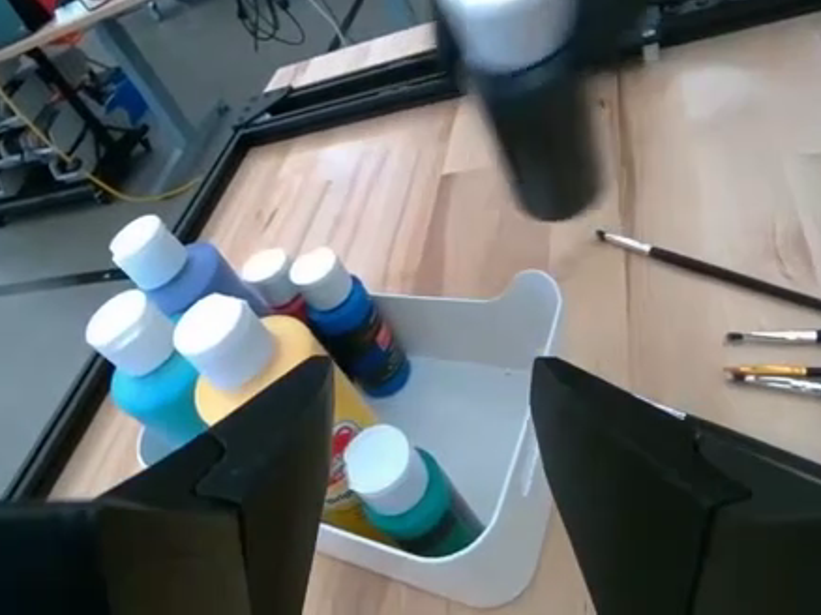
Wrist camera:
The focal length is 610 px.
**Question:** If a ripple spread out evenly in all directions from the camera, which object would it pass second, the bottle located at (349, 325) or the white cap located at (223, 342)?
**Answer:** The bottle

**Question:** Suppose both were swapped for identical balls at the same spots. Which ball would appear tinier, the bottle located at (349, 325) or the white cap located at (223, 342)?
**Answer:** The bottle

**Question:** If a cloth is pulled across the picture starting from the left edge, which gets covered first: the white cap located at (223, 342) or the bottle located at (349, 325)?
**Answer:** The white cap

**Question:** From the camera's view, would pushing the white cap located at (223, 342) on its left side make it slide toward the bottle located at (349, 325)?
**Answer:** Yes

